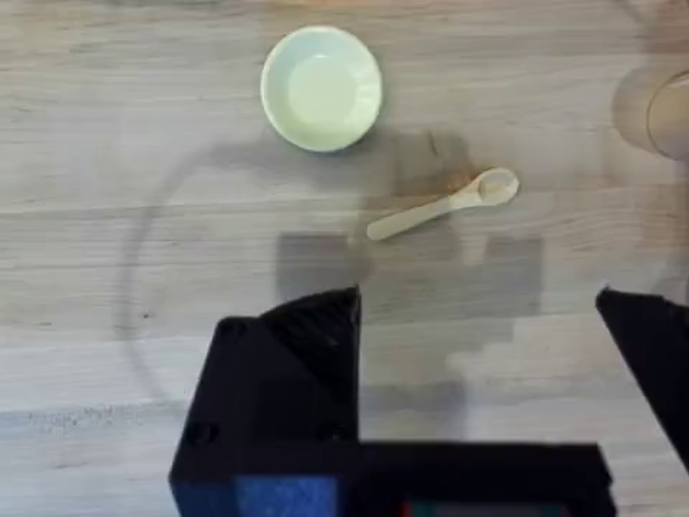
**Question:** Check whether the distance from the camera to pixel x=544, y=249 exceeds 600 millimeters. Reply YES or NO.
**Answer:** NO

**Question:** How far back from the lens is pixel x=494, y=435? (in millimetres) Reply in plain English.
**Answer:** 388 millimeters from the camera.

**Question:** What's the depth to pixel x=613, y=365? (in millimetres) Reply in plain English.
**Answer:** It's 385 millimeters away.

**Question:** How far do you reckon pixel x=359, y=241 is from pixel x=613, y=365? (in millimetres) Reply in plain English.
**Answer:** I'd say 213 millimeters.

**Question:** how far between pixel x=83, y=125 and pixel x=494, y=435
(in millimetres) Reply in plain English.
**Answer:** Estimated: 364 millimeters.

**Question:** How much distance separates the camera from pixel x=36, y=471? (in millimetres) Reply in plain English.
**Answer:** About 381 millimeters from the camera.

